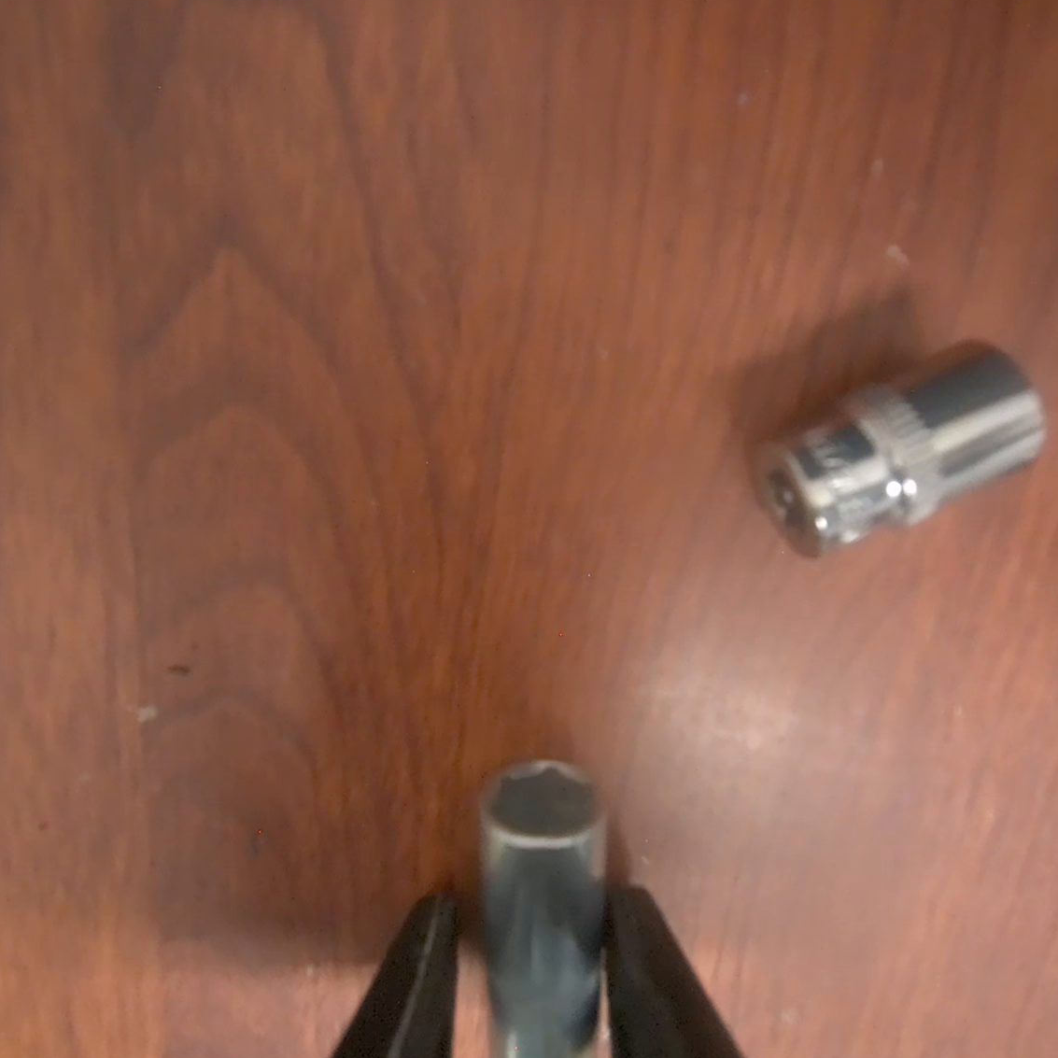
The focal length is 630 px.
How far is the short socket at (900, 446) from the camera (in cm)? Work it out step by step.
Physical size ~ 1.4 cm
Opposite edges: (869, 388), (934, 510)
Size in the image = sqrt((934 - 869)**2 + (510 - 388)**2) = 138 px
Depth = focal length * physical size / size in the image = 630 * 1.4 / 138 = 6.4 cm
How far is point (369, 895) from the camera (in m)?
0.10
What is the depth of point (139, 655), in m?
0.08
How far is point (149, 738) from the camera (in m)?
0.09
